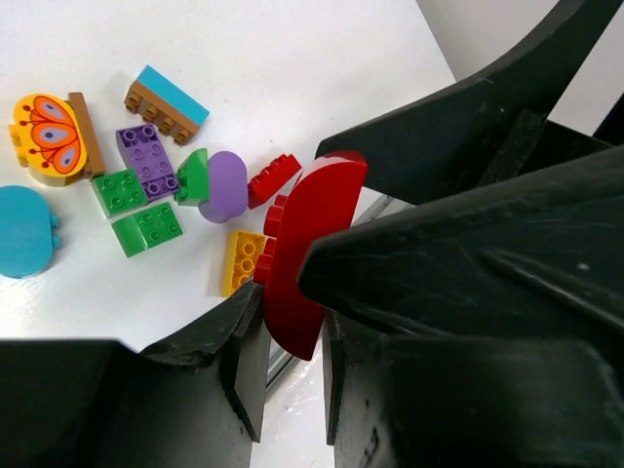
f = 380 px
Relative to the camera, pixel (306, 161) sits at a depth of 448 millimetres.
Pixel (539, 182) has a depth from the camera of 66 millimetres.
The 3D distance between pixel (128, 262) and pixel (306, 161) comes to 224 millimetres.
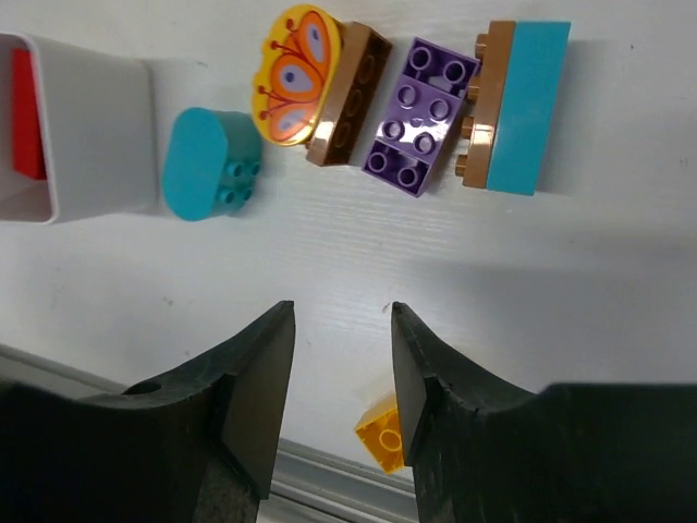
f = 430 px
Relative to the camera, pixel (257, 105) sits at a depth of 207 millimetres.
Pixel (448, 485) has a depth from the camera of 66 millimetres.
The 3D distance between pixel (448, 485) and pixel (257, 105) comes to 189 millimetres.
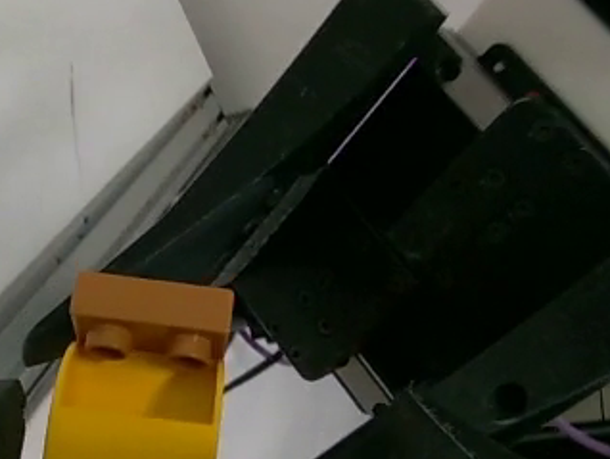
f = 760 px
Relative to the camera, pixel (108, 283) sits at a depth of 146 millimetres.
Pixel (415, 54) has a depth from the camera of 180 millimetres.
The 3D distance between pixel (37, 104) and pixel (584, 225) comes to 435 millimetres.
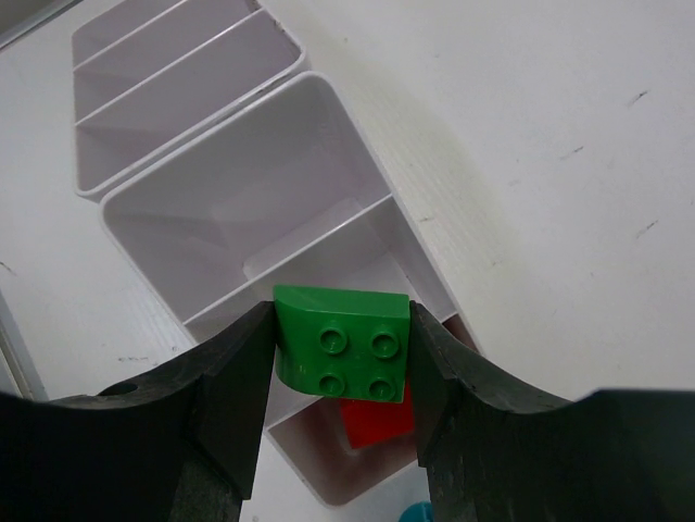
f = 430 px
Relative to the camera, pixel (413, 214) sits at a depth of 273 millimetres.
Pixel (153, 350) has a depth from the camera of 274 millimetres.
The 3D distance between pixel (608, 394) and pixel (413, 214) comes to 243 millimetres.
